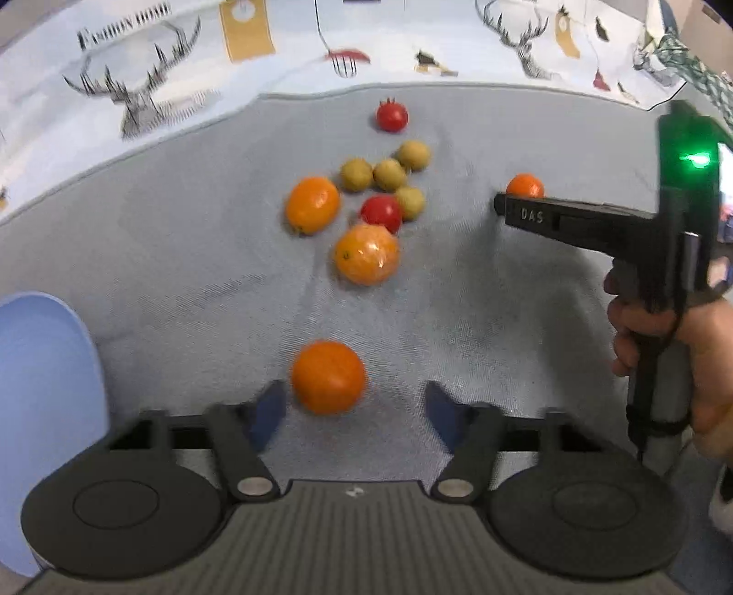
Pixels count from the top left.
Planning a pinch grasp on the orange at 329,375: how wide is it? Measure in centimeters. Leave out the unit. 3.6
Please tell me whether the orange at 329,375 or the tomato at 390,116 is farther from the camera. tomato
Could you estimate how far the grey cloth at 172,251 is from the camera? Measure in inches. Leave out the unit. 8.3
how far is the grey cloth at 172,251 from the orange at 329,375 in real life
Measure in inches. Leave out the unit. 5.8
